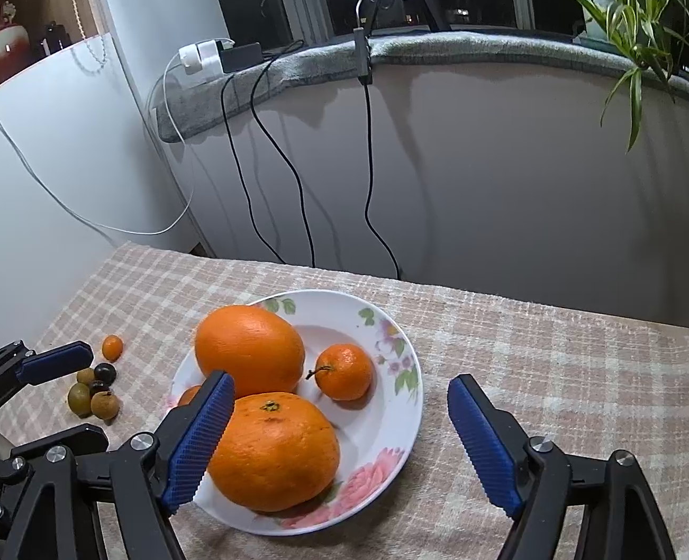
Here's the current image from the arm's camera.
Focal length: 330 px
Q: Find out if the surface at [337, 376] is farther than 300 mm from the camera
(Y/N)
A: N
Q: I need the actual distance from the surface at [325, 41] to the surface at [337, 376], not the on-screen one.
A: Approx. 1172 mm
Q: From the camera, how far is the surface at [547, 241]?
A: Approx. 373 mm
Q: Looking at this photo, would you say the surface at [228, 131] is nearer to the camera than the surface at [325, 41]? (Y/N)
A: Y
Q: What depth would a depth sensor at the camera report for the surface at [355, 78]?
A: Approx. 332 mm
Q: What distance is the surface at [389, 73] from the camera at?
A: Approx. 314 mm
